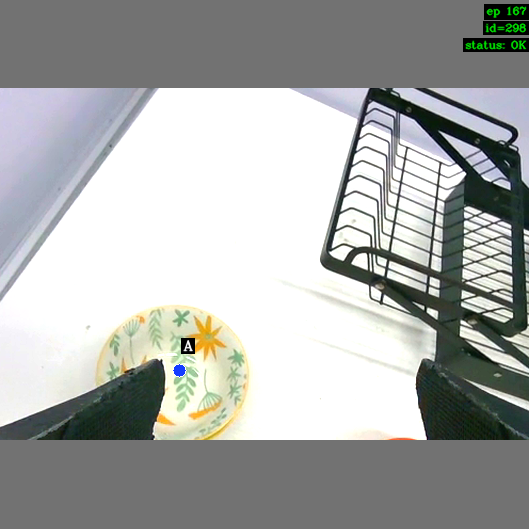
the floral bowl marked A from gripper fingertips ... 26.2 cm
